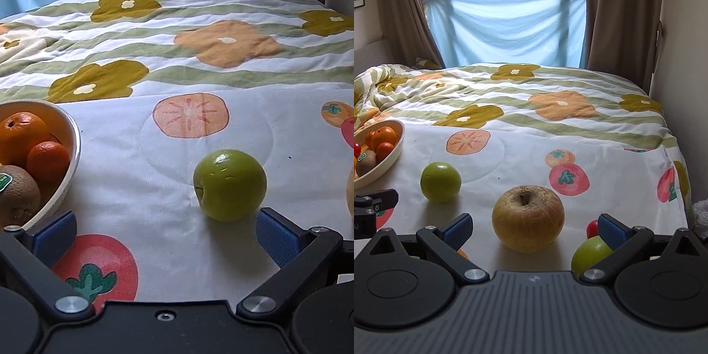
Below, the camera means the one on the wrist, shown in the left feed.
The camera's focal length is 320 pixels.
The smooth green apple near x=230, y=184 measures 0.053m across.
